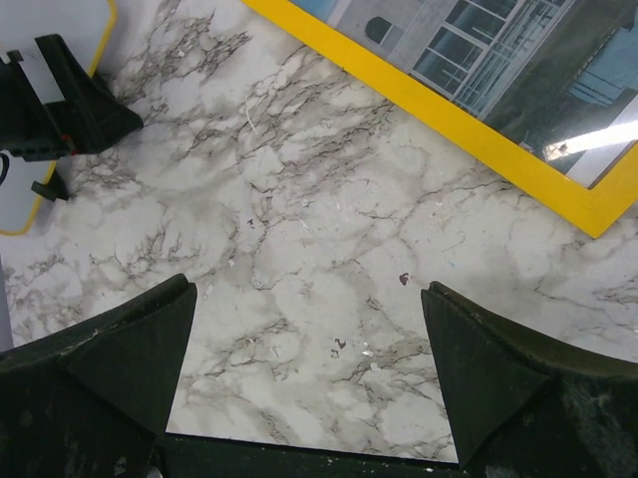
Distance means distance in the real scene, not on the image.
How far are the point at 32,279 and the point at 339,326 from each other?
0.51m

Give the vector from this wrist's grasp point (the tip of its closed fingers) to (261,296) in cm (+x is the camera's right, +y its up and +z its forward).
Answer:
(-5.1, -3.1, 21.5)

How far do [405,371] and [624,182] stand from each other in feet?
0.62

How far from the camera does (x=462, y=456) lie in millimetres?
111

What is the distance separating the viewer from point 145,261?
444mm

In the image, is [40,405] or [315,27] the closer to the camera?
[40,405]

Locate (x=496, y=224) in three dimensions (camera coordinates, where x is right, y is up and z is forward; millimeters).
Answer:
(118, 12, 263)

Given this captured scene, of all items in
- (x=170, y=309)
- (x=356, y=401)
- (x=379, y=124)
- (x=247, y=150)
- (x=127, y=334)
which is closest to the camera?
(x=127, y=334)

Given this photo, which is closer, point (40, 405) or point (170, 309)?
point (40, 405)

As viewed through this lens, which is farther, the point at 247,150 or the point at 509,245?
the point at 247,150

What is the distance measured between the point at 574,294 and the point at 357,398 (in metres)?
0.18

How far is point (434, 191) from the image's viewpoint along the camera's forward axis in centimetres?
28.2

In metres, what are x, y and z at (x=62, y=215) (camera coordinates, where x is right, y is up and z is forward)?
(-0.353, 0.036, 0.524)

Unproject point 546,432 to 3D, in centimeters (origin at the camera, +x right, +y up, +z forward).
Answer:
(4.0, -3.4, 6.9)

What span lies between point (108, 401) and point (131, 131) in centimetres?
38.0

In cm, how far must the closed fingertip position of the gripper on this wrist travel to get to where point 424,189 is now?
16.9

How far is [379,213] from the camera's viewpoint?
30.4 centimetres

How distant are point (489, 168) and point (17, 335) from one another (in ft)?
2.34

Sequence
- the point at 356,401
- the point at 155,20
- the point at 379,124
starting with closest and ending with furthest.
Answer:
the point at 379,124, the point at 356,401, the point at 155,20

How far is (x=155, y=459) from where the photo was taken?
0.45 metres

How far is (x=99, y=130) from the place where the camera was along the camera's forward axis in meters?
0.36

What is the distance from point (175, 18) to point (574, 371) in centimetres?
46.4

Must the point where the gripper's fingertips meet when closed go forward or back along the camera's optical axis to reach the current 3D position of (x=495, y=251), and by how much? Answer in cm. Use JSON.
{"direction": "forward", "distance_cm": 11.6}

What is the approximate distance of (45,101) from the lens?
0.36m

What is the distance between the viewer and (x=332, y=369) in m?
0.33

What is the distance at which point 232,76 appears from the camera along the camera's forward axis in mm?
368

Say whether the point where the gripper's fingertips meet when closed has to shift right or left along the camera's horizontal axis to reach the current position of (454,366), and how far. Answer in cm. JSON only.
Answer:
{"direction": "right", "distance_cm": 4.5}
